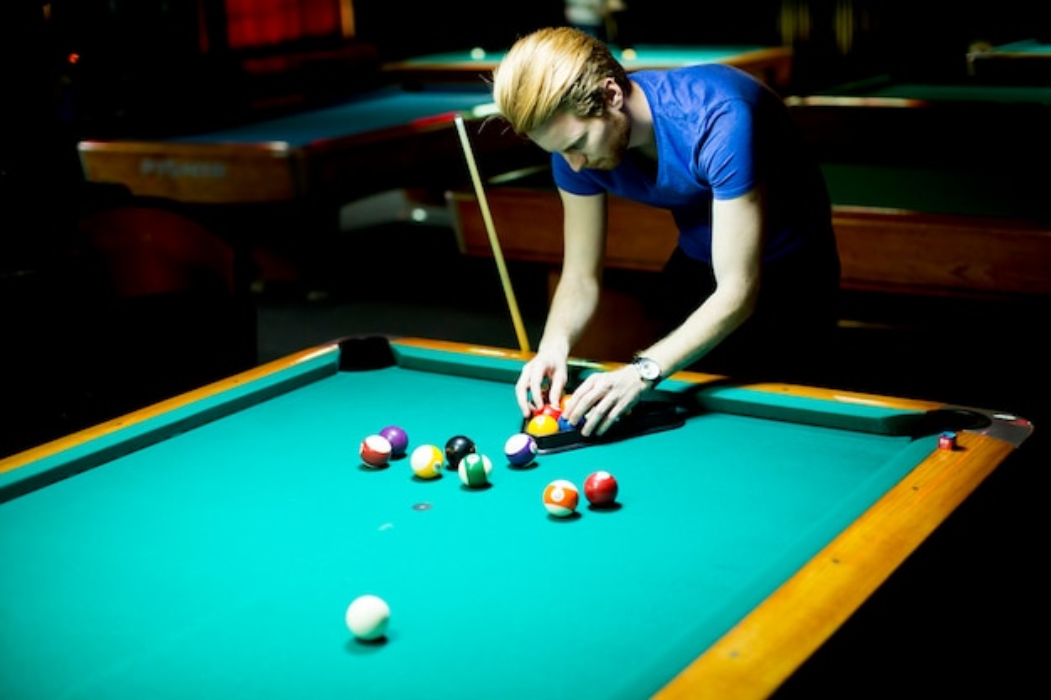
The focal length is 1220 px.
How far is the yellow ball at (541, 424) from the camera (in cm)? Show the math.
Endpoints: (525, 427), (558, 427)
Real size ≈ 5.5 cm
Size in pixels = 558 - 525 = 33 px
Depth = focal length · real size / size in pixels = 1220 · 5.5 / 33 = 203.3 cm
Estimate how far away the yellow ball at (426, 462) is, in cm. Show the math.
Endpoints: (426, 444), (426, 480)
Real size ≈ 5.4 cm
Size in pixels = 480 - 444 = 36 px
Depth = focal length · real size / size in pixels = 1220 · 5.4 / 36 = 183.0 cm
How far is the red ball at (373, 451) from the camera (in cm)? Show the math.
Endpoints: (375, 434), (375, 468)
Real size ≈ 5.3 cm
Size in pixels = 468 - 434 = 34 px
Depth = focal length · real size / size in pixels = 1220 · 5.3 / 34 = 190.2 cm
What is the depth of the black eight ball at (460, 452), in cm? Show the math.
Endpoints: (456, 435), (456, 469)
Real size ≈ 5.2 cm
Size in pixels = 469 - 435 = 34 px
Depth = focal length · real size / size in pixels = 1220 · 5.2 / 34 = 186.6 cm
